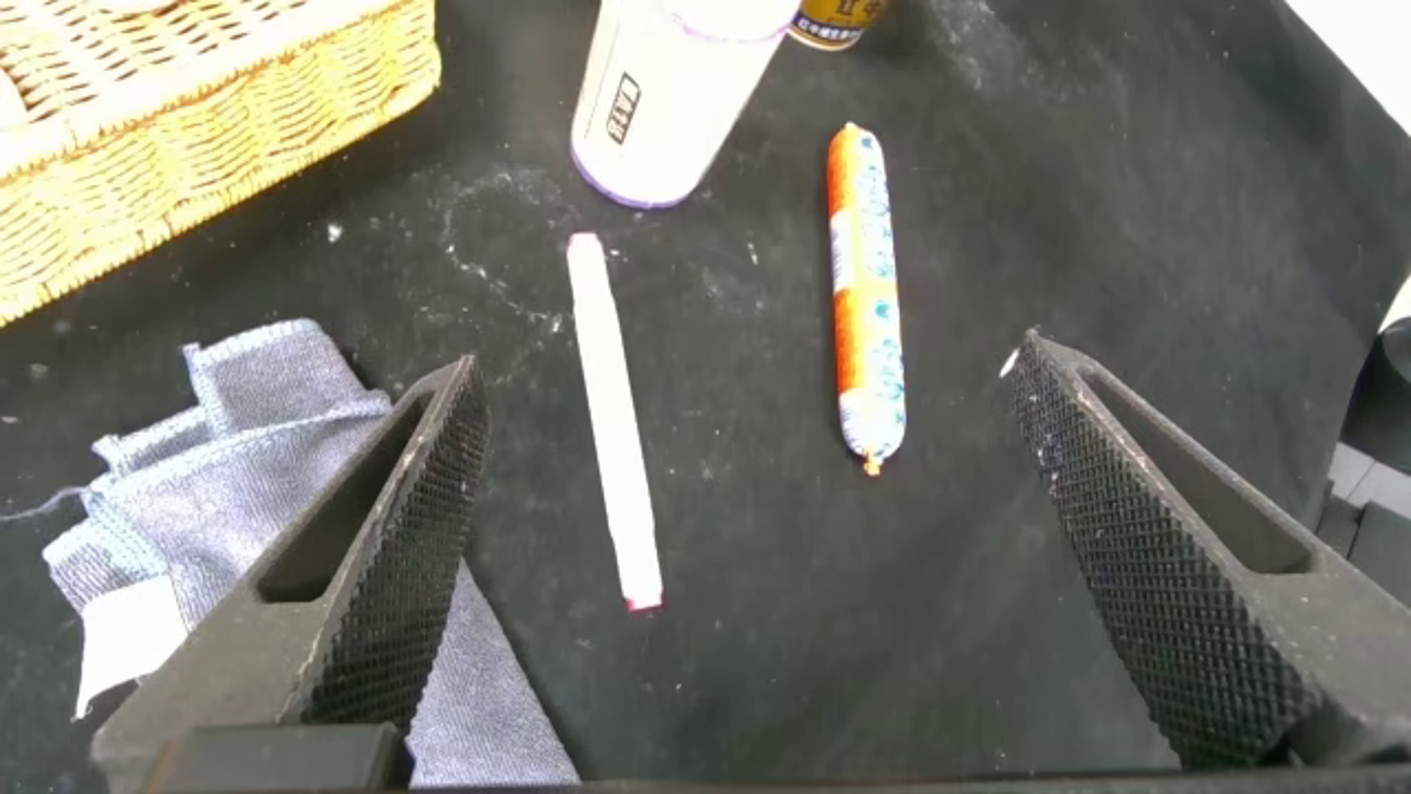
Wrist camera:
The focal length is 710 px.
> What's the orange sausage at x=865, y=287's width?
roughly 2.9 centimetres
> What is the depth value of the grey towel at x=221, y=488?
It's about 20.9 centimetres away.
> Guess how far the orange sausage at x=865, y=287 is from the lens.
It's 31.9 centimetres away.
